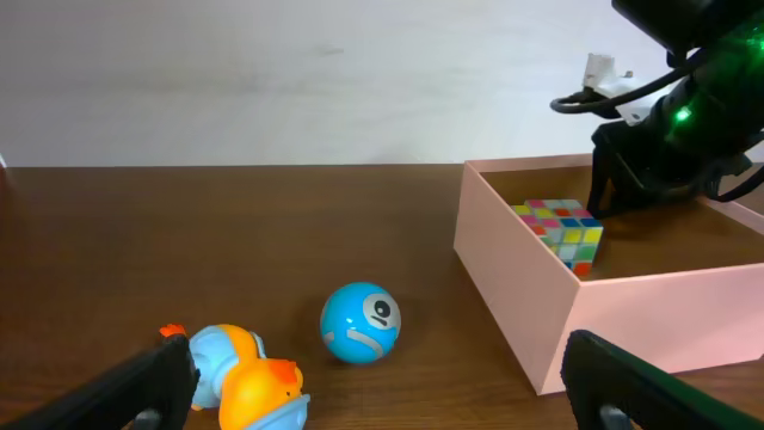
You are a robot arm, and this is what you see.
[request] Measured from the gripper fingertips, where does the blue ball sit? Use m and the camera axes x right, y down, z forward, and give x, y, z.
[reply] -0.015, 0.033, 0.165
